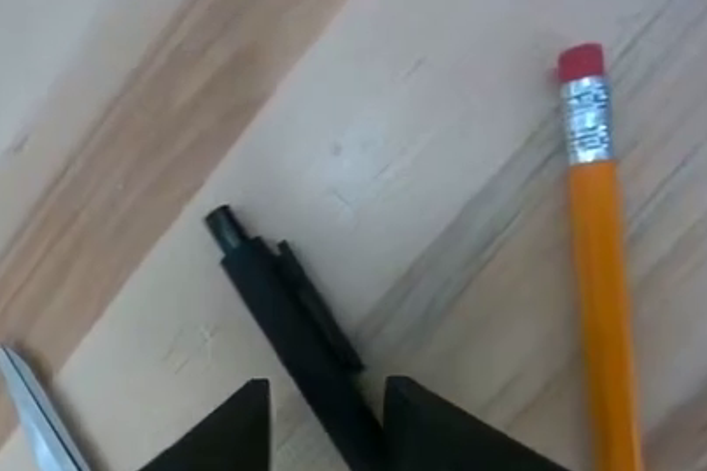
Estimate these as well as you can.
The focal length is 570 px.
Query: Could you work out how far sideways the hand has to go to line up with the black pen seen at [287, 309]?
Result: Left 0.9 cm
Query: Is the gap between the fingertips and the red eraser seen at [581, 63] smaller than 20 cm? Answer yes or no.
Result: Yes
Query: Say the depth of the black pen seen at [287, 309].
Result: 10.9 cm
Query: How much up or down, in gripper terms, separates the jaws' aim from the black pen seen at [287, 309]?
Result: Up 1.7 cm
